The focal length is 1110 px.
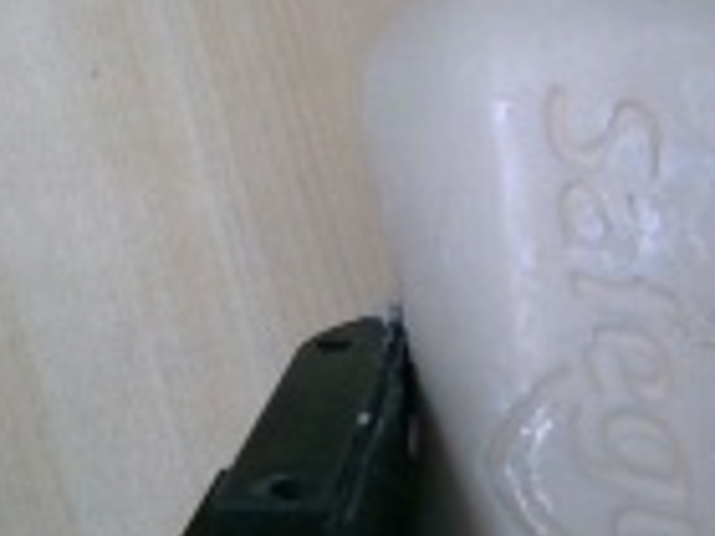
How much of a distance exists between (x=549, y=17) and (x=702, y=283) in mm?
21

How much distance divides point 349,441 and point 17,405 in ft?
0.403

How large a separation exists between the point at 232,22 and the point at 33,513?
8.5 centimetres

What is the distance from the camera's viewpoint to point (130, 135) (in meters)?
0.187

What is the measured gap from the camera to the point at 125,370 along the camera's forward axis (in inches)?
7.22

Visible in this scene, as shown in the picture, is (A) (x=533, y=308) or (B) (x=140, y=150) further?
(B) (x=140, y=150)

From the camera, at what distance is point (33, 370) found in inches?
7.32

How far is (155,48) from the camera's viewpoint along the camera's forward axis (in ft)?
0.618

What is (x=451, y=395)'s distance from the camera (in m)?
0.078

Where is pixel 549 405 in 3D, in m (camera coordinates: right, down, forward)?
(0.013, 0.009, 0.073)

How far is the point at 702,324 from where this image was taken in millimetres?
71

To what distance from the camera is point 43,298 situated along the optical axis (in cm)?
18.7

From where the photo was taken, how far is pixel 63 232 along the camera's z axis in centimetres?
18.7

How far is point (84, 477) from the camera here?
0.183 meters

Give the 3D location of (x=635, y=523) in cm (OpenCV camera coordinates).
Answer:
(1.8, 1.7, 7.0)

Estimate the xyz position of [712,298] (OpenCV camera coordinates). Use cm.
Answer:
(2.4, 0.2, 7.1)

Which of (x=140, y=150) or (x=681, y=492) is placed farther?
(x=140, y=150)

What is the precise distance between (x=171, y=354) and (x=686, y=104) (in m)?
0.124

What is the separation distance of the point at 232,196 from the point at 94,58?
0.032 m

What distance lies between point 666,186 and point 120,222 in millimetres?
128
